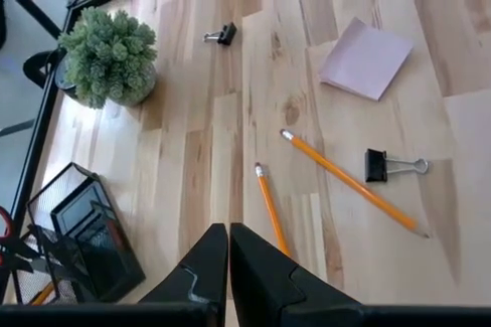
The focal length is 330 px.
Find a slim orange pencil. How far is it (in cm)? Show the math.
Position in the image: (385, 206)
Endpoints: (280, 131), (428, 236)
Apparent size = sqrt((428 - 280)^2 + (236 - 131)^2) = 181 px
Physical size ≈ 19.0 cm
Distance = focal length * physical size / apparent size = 330 * 19.0 / 181 = 34.6 cm
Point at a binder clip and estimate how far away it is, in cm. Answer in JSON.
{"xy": [376, 160], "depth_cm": 33.6}
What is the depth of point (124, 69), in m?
0.453
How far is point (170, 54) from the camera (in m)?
0.558
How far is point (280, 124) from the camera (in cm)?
41.2
